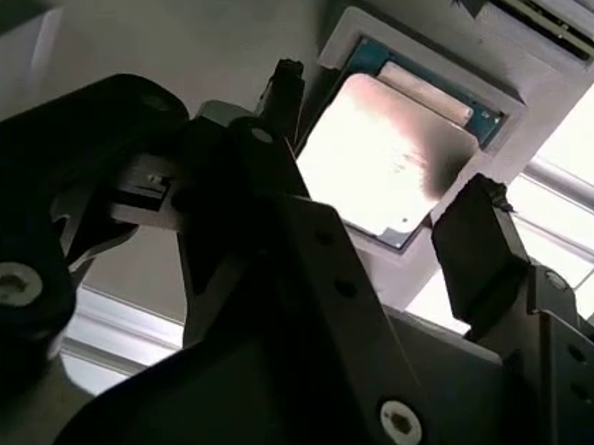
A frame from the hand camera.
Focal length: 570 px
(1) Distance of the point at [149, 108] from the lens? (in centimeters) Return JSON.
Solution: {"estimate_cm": 10.3}
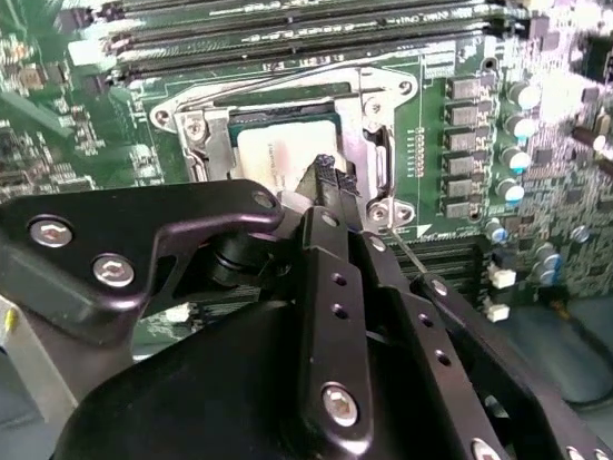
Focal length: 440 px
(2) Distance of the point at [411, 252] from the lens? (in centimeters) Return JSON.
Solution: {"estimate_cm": 20.2}
